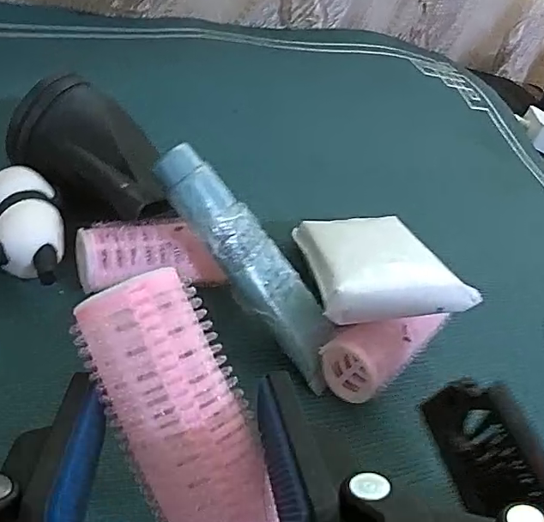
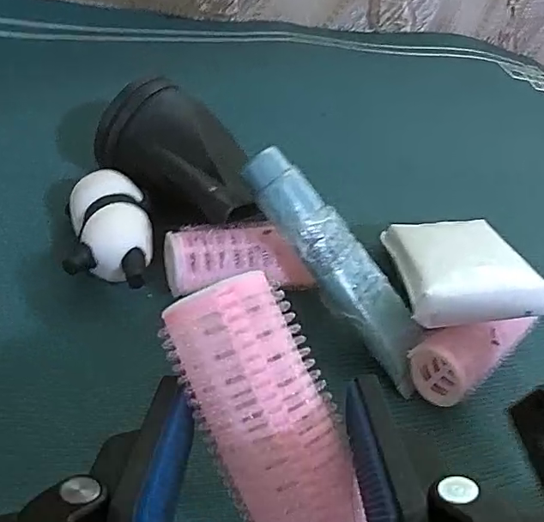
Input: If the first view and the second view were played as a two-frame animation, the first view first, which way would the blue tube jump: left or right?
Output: Right.
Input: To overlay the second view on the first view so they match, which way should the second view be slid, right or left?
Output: Left.
